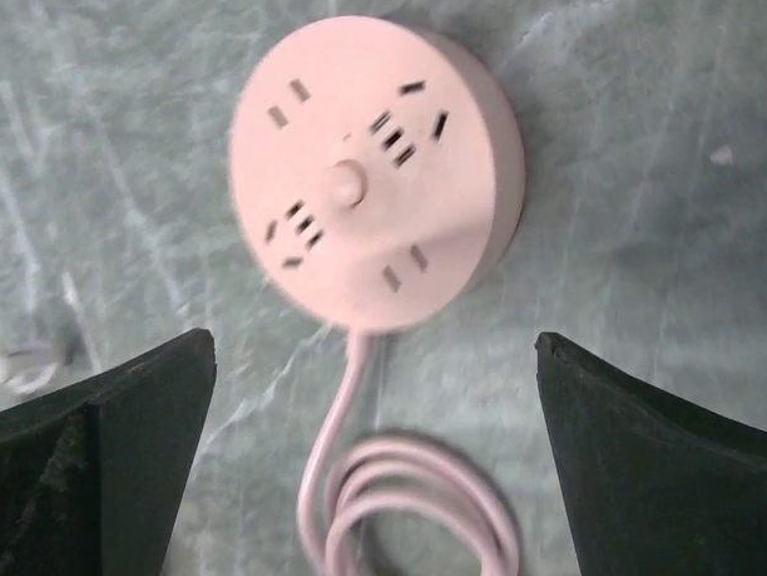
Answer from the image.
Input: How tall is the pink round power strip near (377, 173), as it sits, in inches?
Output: 1.2 in
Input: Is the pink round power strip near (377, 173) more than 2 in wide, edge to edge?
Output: yes
